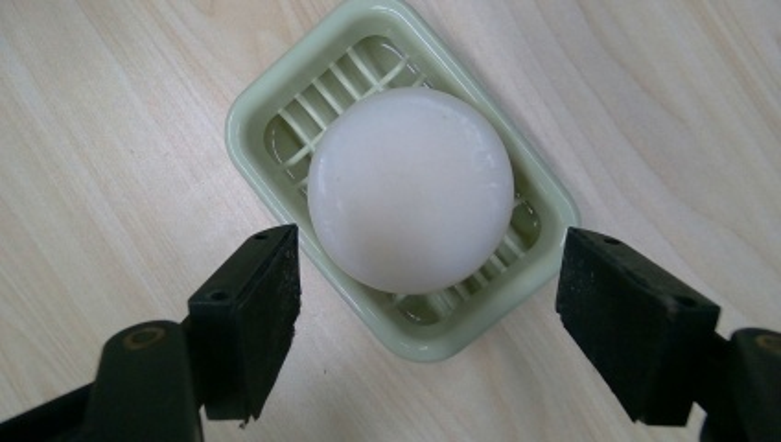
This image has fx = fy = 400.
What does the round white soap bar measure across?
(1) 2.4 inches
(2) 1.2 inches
(1) 2.4 inches
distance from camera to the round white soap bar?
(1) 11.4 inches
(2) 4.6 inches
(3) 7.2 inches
(2) 4.6 inches
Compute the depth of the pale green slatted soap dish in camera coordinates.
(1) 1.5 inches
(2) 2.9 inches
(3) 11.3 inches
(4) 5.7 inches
(4) 5.7 inches
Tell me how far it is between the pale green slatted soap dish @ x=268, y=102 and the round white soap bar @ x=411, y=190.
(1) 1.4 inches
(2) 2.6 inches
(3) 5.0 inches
(2) 2.6 inches
